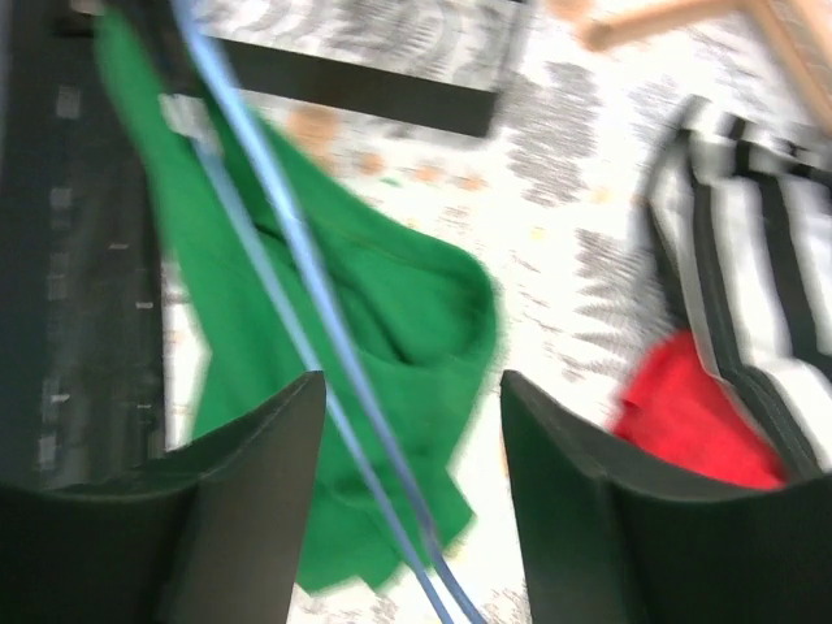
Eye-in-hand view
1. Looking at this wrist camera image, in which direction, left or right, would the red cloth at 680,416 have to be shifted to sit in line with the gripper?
left
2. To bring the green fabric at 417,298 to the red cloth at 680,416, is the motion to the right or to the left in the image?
right
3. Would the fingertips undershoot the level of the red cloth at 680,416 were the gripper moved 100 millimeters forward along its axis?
no
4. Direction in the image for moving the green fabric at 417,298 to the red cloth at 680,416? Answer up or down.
down
